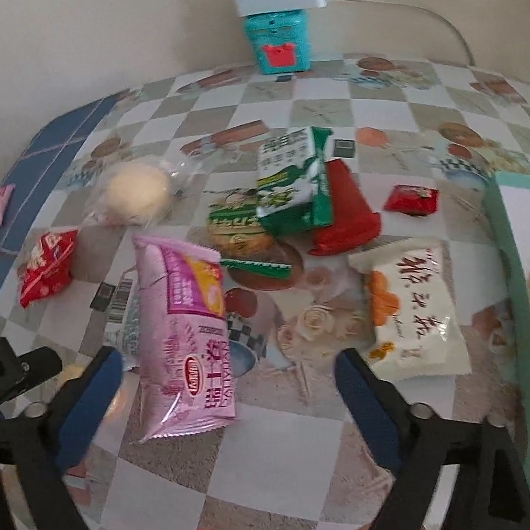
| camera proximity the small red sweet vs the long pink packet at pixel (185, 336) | the long pink packet |
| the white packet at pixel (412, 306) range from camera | 13.6 centimeters |
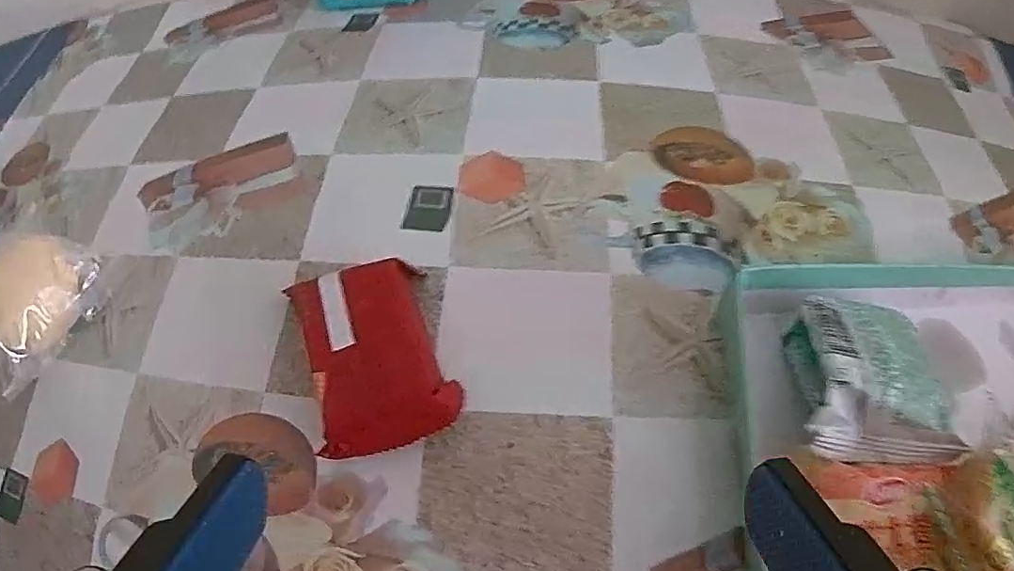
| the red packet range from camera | 18.8 centimeters |
